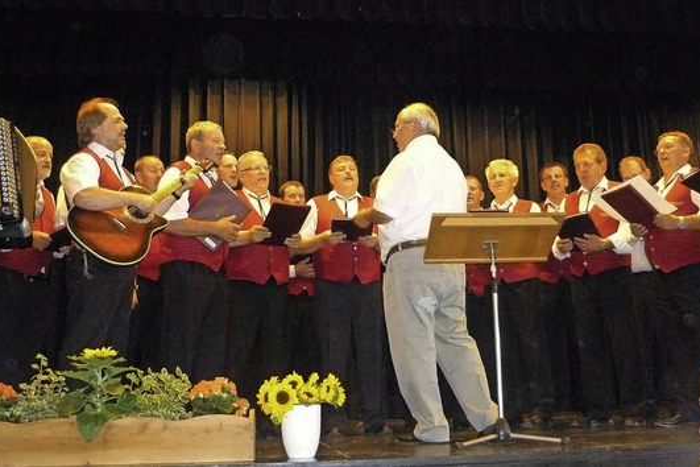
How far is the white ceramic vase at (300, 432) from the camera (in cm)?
329.5
